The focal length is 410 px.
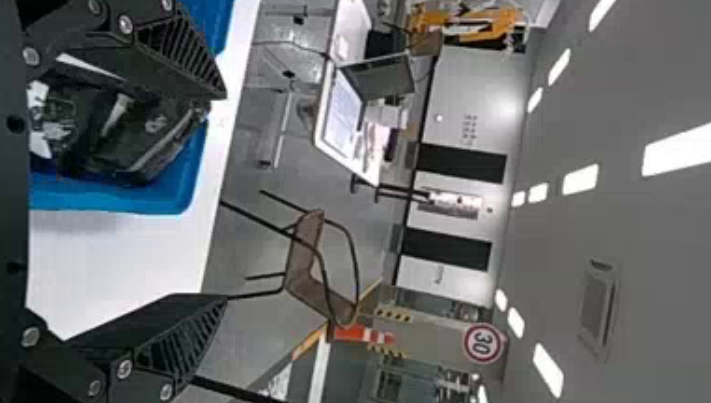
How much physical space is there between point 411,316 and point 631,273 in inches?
197.03

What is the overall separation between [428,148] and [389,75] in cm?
829.9

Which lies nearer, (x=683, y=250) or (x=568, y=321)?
(x=683, y=250)

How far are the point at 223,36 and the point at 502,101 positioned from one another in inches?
369.53

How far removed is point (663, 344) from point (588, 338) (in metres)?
1.174

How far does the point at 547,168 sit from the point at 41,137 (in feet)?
24.095

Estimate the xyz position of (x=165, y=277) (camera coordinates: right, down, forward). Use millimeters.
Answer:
(-265, 105, 574)

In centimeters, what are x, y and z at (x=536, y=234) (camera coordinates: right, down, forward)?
(307.1, 55.2, 677.1)

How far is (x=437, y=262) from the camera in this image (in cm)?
978.5

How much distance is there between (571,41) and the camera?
658.4cm

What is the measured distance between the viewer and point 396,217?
9.286m

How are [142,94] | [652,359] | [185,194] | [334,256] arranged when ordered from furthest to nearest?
[334,256] > [652,359] > [185,194] > [142,94]

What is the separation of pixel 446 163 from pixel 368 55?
8.122 metres

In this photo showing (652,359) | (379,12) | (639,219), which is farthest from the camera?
(379,12)

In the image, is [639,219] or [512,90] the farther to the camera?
[512,90]

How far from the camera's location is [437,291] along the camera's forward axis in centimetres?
983.1

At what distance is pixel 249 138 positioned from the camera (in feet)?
7.503

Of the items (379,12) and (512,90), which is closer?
(379,12)

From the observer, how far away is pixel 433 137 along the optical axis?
30.800ft

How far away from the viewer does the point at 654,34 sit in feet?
12.209

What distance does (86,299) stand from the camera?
1.457 feet

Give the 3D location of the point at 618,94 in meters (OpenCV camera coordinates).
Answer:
(2.891, -1.181, 4.306)

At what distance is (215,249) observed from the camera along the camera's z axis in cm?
214.7
